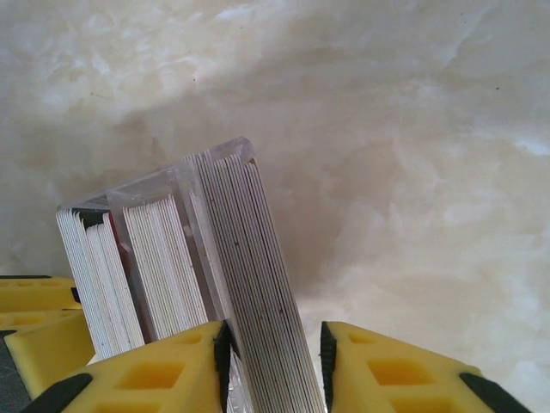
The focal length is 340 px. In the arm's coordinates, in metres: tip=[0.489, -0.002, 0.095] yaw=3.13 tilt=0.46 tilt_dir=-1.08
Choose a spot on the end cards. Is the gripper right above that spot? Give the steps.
End cards: pixel (248, 258)
Where the gripper would land: (281, 329)
Error right in the picture: about -0.010 m
Error up in the picture: about 0.022 m
Picture right, in the arm's axes = (cos(yaw), sin(yaw)) = (cos(3.13), sin(3.13)) = (-1.000, 0.012)
Picture up, in the arm's axes = (-sin(yaw), cos(yaw)) = (-0.012, -1.000)
Move = error right * picture right + error up * picture up = -0.010 * (-1.000, 0.012) + 0.022 * (-0.012, -1.000) = (0.010, -0.022) m
New position = tip + move = (0.489, -0.002) + (0.010, -0.022) = (0.499, -0.024) m
Distance to move = sqrt(0.010^2 + (-0.022)^2) = 0.024 m
Lined up (within 0.02 m)? 0.024 >= 0.02, so no
